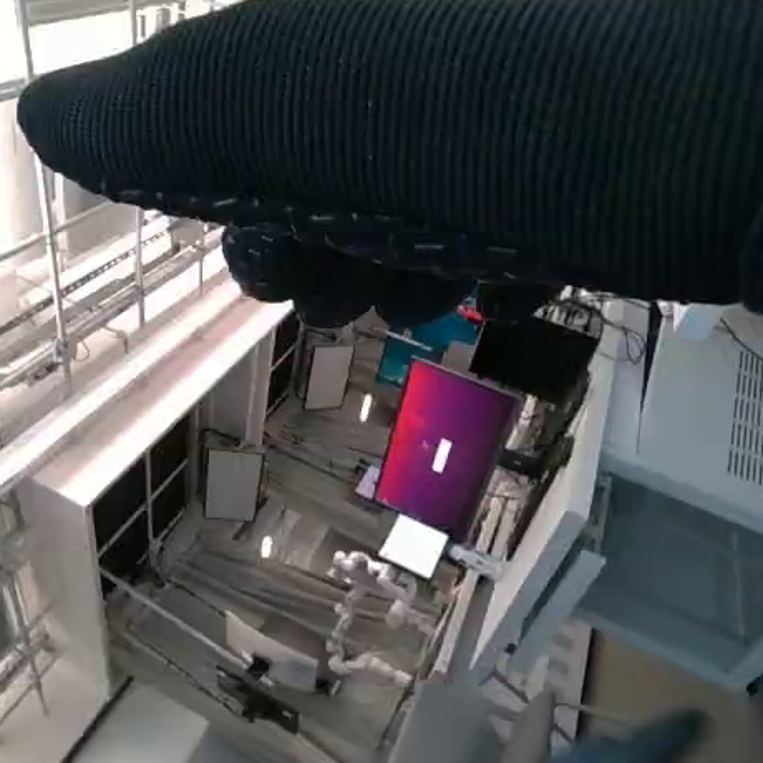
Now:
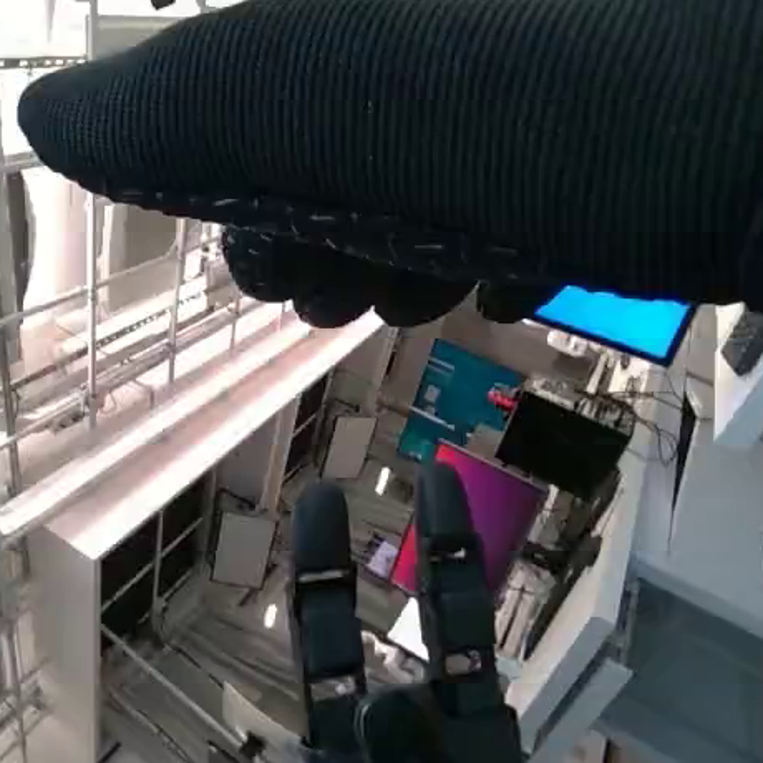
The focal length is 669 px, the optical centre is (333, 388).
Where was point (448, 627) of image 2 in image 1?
moved
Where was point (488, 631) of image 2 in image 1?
moved
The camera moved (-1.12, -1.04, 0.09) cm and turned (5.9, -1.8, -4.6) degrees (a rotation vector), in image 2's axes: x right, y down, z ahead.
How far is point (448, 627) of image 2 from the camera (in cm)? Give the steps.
In image 1: it moved, so can't triangulate
Depth ~ 18.2 cm
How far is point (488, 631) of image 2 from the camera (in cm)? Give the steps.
In image 1: it moved, so can't triangulate
Depth ~ 18.5 cm
